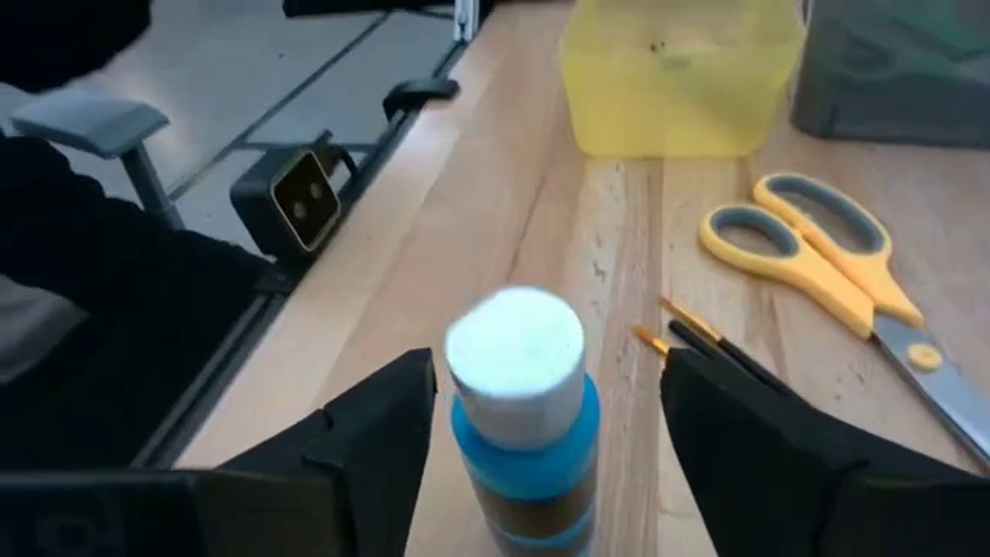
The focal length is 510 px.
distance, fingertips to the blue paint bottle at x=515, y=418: 2.0 centimeters
